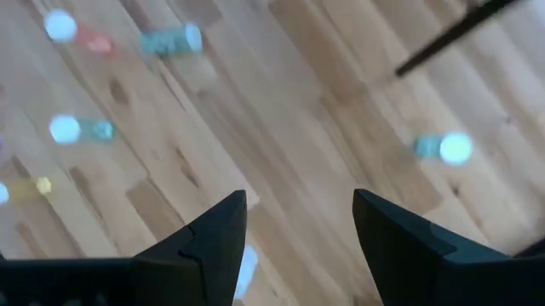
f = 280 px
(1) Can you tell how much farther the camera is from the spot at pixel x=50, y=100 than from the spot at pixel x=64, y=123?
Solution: 6.5 cm
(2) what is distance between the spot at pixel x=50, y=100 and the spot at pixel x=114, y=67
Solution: 9.2 cm
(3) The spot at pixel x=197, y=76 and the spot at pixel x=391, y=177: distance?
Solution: 24.5 cm
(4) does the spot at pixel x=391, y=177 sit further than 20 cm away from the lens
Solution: yes
